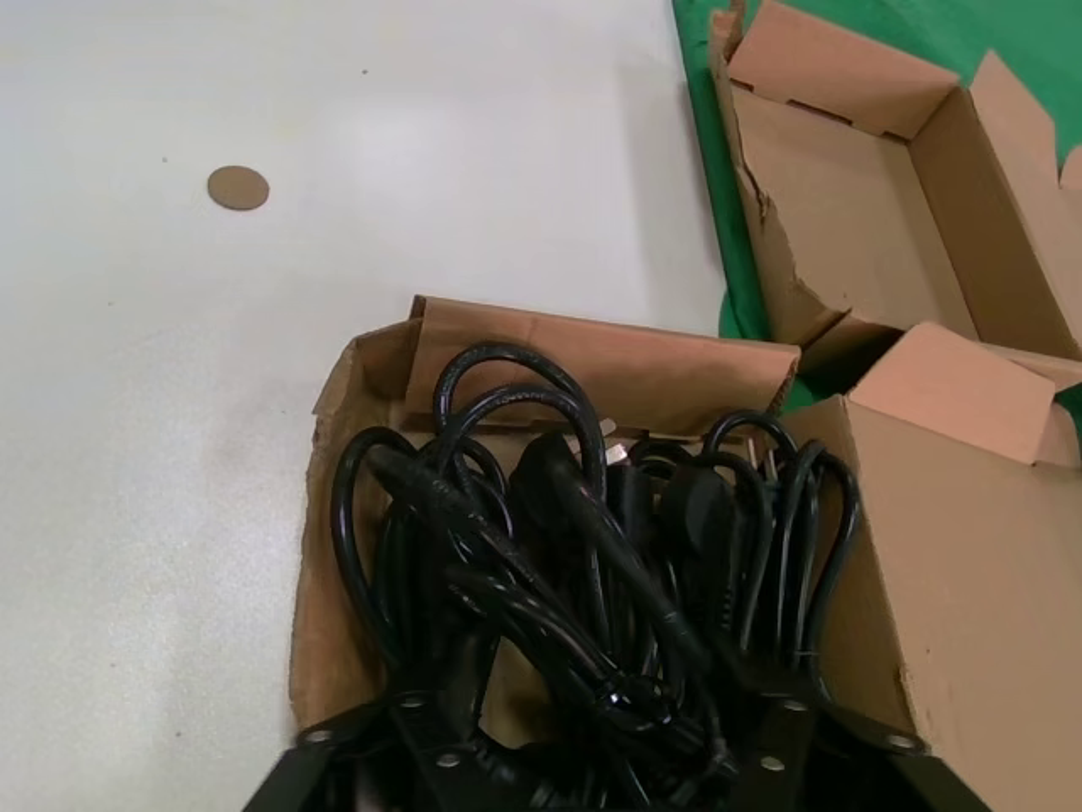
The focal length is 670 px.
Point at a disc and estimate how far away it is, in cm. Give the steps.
Pixel: (239, 188)
Edges: (207, 188), (269, 188)
Size in the image = 269 - 207 = 62 px
Actual size ~ 2.7 cm
Depth = focal length * actual size / size in the image = 670 * 2.7 / 62 = 29.2 cm
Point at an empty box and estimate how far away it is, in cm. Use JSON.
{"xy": [863, 203], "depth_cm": 45.4}
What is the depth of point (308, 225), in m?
0.307
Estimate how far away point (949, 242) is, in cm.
46.4
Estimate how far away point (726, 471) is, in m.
0.281
